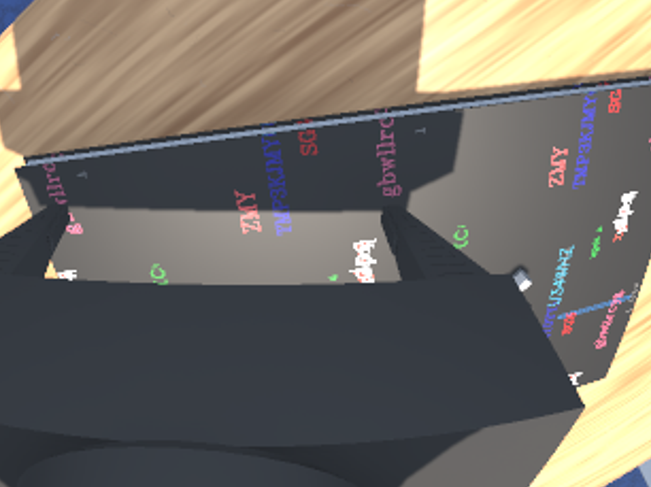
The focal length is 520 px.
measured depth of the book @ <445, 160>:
17 cm
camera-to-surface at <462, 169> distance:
17 cm
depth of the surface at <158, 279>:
19 cm
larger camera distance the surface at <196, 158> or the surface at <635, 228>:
The surface at <635, 228>
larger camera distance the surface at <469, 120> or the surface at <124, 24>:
The surface at <469, 120>
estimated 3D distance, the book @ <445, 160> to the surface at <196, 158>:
8 cm
